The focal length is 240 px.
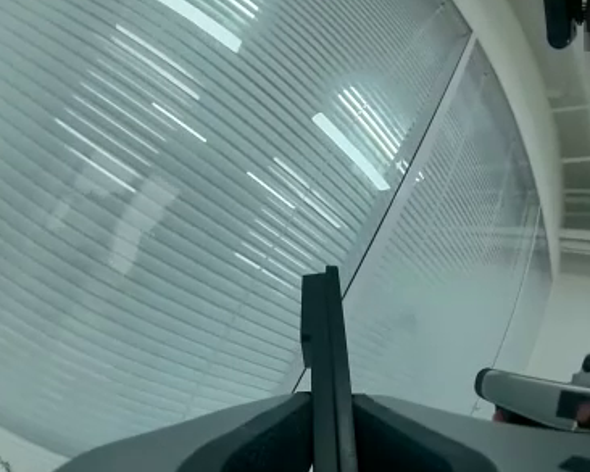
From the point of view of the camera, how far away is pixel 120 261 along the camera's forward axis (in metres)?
0.312

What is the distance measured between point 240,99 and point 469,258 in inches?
31.74

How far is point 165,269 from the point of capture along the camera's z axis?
34.1cm

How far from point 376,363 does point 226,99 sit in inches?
24.88

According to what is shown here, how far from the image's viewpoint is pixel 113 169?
30.7 cm

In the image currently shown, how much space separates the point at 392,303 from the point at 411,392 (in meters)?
0.332

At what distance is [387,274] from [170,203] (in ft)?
1.501

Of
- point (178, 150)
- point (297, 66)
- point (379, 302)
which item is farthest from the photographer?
point (379, 302)

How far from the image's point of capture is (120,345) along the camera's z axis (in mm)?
305

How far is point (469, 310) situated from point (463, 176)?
471mm

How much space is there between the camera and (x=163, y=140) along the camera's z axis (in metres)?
0.338

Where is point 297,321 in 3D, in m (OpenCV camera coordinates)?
(0.003, 0.162, 0.443)

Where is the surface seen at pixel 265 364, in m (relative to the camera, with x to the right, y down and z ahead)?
(-0.060, 0.237, 0.411)

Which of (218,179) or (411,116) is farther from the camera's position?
(411,116)

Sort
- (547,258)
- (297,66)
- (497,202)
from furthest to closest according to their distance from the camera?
(547,258)
(497,202)
(297,66)

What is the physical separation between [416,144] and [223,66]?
0.474 metres

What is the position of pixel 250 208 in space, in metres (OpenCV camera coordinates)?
(-0.073, -0.045, 0.403)

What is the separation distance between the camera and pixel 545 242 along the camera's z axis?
1207 mm

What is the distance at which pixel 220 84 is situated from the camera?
0.371 m

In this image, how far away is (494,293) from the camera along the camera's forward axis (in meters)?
0.804

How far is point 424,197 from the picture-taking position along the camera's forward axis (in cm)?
58.9

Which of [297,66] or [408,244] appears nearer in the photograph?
[297,66]
